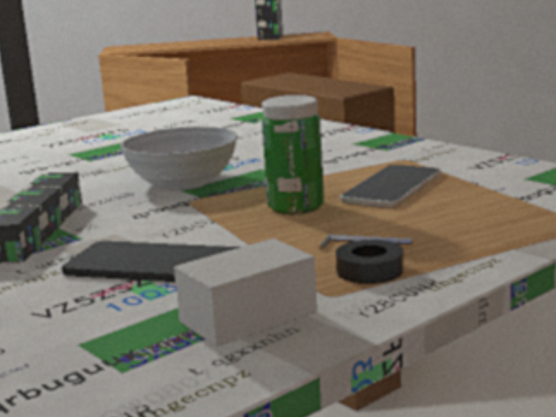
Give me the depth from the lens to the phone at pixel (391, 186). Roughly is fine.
I'd say 100 centimetres.
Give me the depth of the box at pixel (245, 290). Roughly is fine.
I'd say 67 centimetres.
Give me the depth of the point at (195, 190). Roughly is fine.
I'd say 107 centimetres.
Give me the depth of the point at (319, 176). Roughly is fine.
I'd say 95 centimetres.
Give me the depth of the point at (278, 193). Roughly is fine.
I'd say 94 centimetres.
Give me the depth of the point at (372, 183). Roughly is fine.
I'd say 102 centimetres.
